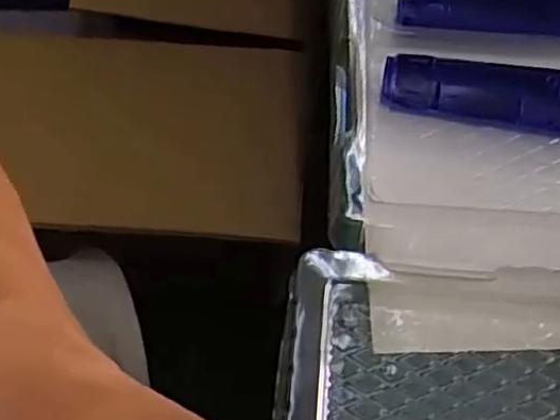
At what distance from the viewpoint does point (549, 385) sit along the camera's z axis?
322 millimetres

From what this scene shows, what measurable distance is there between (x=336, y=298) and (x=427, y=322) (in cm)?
4.5

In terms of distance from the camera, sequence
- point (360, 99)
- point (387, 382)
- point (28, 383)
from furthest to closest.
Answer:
1. point (360, 99)
2. point (387, 382)
3. point (28, 383)

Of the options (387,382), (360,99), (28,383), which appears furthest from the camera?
(360,99)

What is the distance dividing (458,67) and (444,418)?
0.595ft

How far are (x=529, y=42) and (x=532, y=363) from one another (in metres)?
0.177

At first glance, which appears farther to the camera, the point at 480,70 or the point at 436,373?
the point at 480,70

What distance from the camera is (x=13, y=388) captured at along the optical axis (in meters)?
0.211

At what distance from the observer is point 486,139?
377 millimetres

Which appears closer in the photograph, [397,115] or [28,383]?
[28,383]

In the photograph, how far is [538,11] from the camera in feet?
1.294

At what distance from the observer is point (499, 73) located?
38.0cm

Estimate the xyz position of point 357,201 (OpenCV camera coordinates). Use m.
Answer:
(0.036, -0.004, 0.332)

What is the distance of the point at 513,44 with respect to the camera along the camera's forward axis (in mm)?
396

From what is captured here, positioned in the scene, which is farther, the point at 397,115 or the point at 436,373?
the point at 397,115

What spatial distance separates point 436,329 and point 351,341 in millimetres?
41

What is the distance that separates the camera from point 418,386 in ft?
1.052

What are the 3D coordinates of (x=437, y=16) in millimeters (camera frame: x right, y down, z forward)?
(82, -101, 381)

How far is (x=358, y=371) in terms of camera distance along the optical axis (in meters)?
0.321

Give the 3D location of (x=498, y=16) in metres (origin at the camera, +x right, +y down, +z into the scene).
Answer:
(0.119, -0.104, 0.392)

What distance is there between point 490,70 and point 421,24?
0.044 m

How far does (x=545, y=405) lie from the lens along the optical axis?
0.319 meters

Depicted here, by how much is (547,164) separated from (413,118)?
0.241 feet
